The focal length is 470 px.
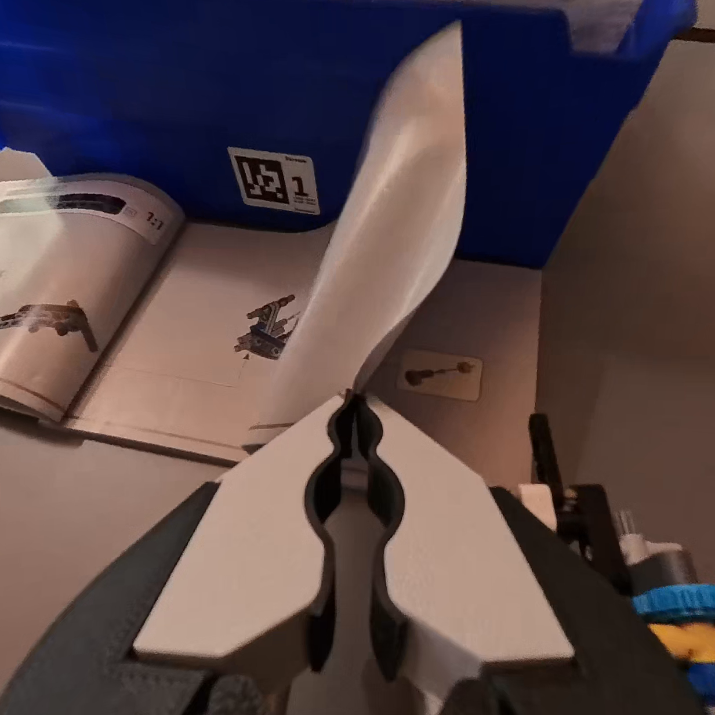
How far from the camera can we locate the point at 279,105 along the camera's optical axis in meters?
0.204

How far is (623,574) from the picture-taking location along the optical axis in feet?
0.378

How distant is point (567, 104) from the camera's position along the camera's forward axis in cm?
17.5

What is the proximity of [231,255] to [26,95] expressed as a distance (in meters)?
0.108

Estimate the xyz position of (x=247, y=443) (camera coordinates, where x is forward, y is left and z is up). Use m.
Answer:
(0.168, 0.040, -0.033)

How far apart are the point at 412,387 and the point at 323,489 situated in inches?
4.19

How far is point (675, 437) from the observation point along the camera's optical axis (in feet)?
0.599

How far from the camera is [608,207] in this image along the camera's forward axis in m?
0.267

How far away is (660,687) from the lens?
0.054 m

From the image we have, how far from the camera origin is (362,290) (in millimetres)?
145

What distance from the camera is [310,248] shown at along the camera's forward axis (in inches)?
9.75

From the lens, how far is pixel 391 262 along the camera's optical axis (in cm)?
14.4

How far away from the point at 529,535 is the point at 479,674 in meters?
0.029

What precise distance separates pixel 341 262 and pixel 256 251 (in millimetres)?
114

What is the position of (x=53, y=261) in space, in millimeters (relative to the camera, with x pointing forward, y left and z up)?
(217, 135, 40)

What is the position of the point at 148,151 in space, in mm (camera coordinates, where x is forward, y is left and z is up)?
(242, 99, 94)
